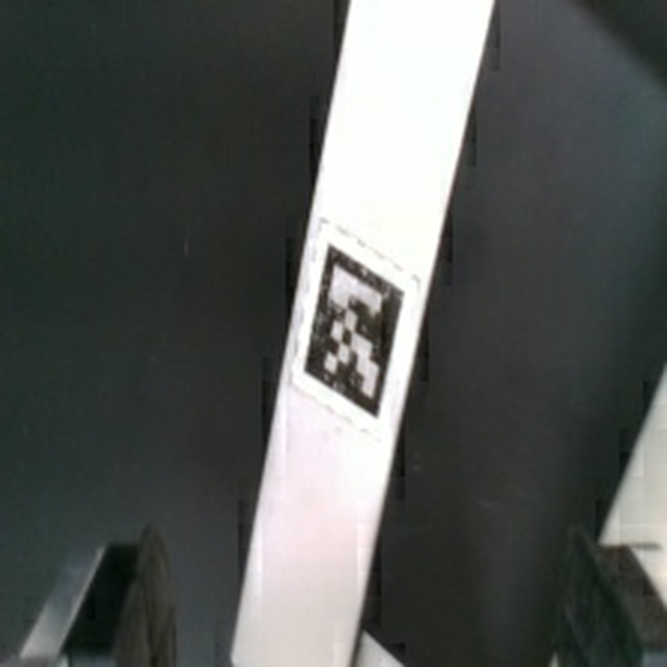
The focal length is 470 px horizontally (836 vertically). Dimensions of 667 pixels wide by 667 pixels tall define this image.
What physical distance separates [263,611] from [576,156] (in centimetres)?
13.3

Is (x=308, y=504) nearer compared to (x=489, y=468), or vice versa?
(x=308, y=504)

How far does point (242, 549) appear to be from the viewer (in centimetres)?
19.1

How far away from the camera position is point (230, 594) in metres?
0.19

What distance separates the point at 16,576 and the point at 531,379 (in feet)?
0.71

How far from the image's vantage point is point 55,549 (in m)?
0.20

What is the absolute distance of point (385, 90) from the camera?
0.11m

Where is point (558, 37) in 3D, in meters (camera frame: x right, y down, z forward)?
(0.074, -0.055, 0.159)

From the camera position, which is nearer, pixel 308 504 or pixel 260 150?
pixel 308 504

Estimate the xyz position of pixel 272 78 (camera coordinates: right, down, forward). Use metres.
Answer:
(-0.023, -0.050, 0.168)

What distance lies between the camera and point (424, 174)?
112 millimetres

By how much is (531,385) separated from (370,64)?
10.1 cm

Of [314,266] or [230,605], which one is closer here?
[314,266]

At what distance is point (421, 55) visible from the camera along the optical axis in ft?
0.36

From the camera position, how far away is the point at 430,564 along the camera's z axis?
0.609 ft

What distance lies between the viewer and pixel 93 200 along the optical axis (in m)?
0.18

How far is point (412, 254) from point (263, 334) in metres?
0.08

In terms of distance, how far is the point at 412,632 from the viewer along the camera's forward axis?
0.622ft

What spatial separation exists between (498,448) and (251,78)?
11.9 cm

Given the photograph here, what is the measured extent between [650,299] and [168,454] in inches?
7.20

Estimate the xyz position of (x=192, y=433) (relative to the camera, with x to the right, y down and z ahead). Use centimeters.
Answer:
(-5.8, 2.3, 18.7)
